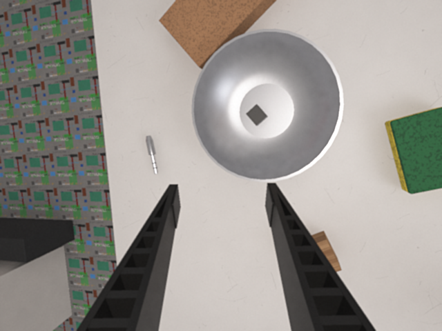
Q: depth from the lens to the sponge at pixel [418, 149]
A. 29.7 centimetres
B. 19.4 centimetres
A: A
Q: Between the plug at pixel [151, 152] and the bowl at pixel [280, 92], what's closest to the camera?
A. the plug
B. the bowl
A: B
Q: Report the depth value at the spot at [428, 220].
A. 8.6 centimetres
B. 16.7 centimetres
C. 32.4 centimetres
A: C
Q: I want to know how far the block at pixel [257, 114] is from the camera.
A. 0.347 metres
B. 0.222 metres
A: A
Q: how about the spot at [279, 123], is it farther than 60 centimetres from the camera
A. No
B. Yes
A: A
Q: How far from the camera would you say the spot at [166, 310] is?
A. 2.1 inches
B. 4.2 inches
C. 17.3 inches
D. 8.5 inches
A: C
